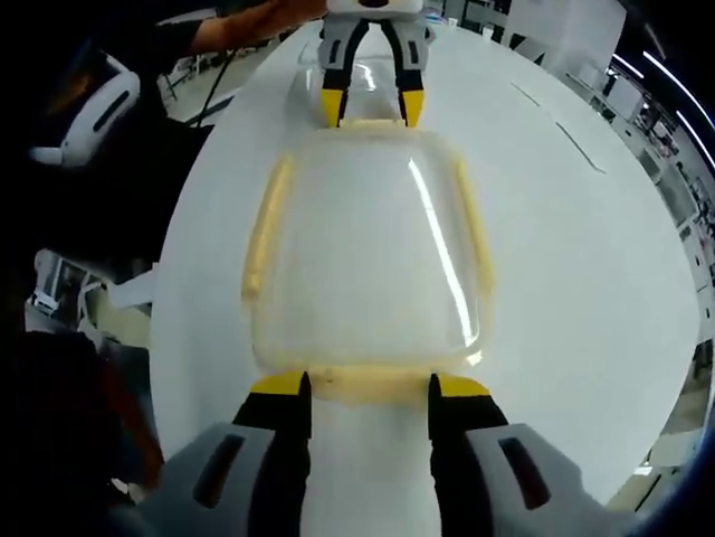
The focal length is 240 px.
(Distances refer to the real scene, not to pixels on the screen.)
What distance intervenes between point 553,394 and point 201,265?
27.9 cm

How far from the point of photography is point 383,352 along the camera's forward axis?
129 mm

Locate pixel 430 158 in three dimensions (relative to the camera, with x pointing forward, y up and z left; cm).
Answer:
(19.1, 10.3, -5.4)

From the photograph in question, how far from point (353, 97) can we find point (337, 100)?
96 millimetres

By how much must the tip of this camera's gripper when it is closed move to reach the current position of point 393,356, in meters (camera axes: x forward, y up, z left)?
(0.001, 0.008, -0.002)

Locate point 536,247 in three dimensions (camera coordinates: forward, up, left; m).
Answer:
(0.158, 0.020, -0.136)

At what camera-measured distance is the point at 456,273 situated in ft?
0.483

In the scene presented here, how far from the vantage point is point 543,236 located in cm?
16.3

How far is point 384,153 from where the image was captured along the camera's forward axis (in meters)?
0.192

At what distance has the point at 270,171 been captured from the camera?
0.186 m

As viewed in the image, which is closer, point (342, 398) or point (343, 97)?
point (342, 398)

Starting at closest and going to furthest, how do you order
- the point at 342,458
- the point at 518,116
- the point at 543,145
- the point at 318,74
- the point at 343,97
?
the point at 342,458, the point at 343,97, the point at 543,145, the point at 518,116, the point at 318,74

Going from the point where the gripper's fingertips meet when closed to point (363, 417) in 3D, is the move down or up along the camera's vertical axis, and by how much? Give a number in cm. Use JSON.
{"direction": "down", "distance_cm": 2.5}

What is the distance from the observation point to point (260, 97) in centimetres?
26.0

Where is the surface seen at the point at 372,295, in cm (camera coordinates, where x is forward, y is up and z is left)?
(14.1, -1.4, -0.1)

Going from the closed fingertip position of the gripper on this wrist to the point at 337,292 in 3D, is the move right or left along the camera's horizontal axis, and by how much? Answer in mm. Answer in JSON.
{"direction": "left", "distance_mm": 31}

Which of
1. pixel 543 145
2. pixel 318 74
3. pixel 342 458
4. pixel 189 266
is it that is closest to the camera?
pixel 342 458

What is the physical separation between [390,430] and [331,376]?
1.83 inches

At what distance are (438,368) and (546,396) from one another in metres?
0.089

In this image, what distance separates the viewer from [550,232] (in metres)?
0.165

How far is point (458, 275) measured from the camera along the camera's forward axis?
0.146 meters

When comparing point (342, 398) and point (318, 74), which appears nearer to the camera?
point (342, 398)

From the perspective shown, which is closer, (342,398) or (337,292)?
(342,398)

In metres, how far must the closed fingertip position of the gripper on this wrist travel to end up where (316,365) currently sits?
0.043

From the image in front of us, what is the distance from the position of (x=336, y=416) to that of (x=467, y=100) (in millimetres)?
398

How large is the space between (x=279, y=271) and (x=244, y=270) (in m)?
0.029

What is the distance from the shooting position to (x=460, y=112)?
0.236m
